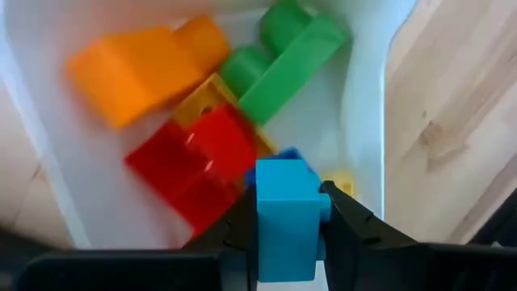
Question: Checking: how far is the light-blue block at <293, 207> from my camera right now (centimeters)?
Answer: The depth is 7.6 centimeters.

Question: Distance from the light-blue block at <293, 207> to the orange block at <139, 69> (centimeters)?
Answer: ~7.8 centimeters

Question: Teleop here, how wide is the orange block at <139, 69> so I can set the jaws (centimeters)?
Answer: Approximately 3.0 centimeters.

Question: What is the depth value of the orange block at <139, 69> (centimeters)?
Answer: Close to 10.1 centimeters.

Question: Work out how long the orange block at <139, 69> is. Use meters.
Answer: Estimated 0.069 meters.

